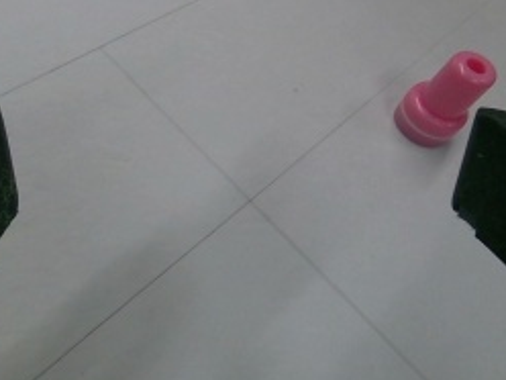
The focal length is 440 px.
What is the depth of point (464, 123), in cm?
17.9
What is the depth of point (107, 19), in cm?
19.9
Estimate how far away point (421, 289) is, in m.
0.15
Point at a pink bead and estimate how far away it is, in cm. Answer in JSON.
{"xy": [433, 109], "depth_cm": 17.6}
